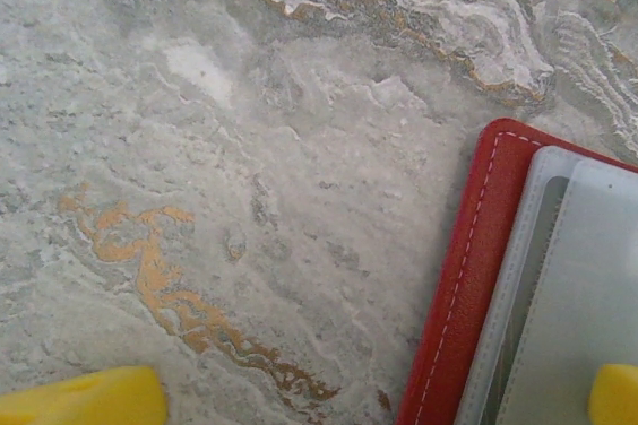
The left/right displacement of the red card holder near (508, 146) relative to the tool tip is 30 mm right.
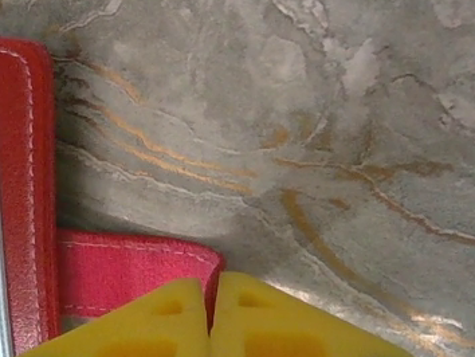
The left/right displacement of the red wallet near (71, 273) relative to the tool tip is 30 mm left.
